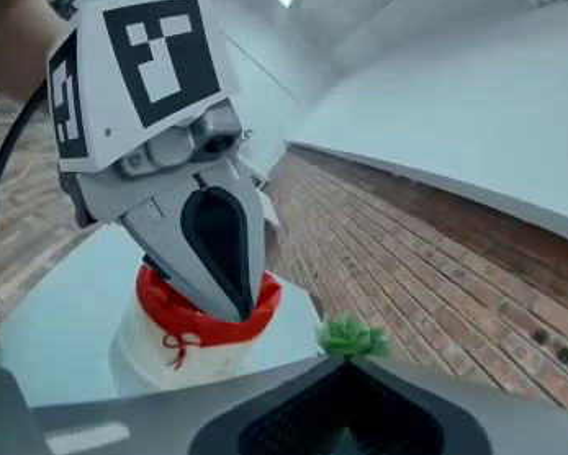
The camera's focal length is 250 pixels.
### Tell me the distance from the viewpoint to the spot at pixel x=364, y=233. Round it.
Roughly 111 cm.

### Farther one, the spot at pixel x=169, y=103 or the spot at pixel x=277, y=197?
The spot at pixel x=277, y=197.

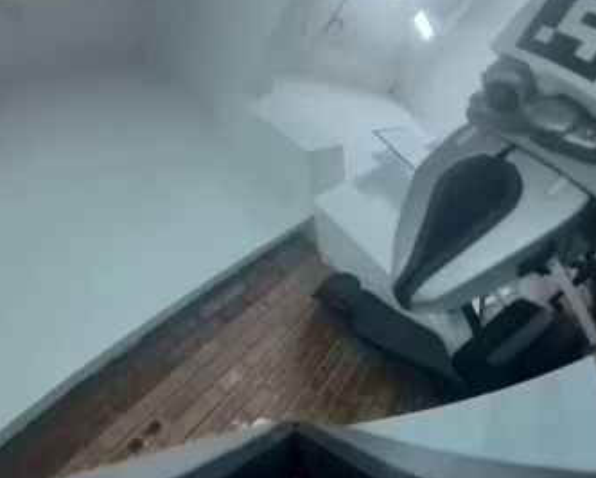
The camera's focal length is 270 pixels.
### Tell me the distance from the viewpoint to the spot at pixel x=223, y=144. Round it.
Roughly 134 cm.

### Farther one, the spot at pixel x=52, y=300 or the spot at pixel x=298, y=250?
The spot at pixel x=298, y=250.

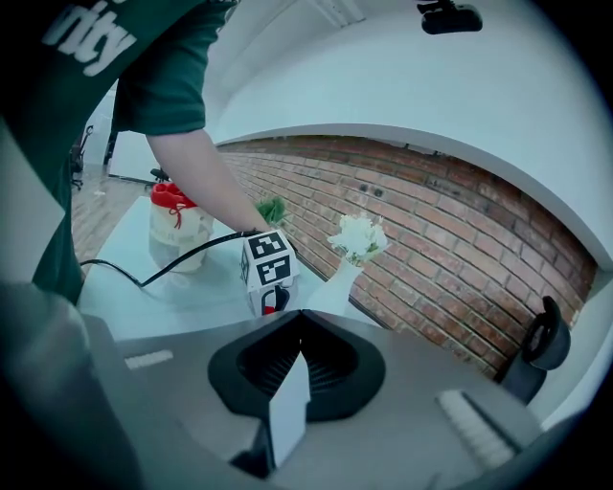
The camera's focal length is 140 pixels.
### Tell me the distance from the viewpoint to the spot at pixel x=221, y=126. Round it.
Roughly 228 cm.

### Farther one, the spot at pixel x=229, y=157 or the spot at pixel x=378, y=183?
The spot at pixel x=229, y=157.

